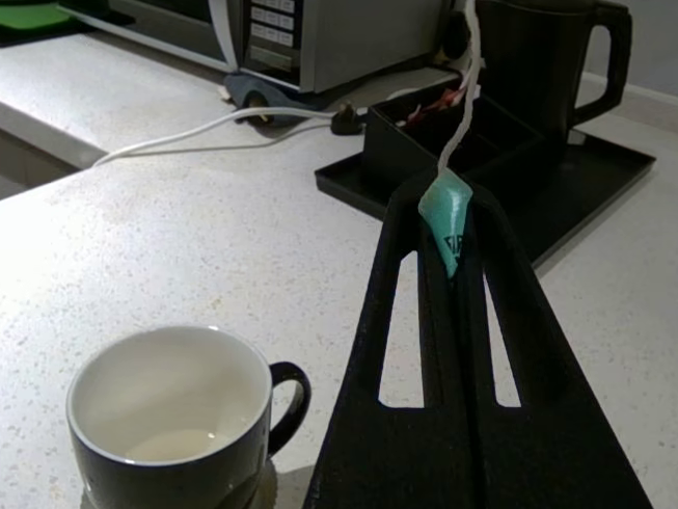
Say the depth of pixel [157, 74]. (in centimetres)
Somewhere near 94 cm.
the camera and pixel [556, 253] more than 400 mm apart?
Yep.
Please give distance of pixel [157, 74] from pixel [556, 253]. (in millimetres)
About 600 mm, straight-line.
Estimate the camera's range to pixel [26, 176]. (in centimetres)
Approximately 90 cm.
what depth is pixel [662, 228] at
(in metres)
About 0.69 m from the camera.
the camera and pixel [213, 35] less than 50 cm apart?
Nope.
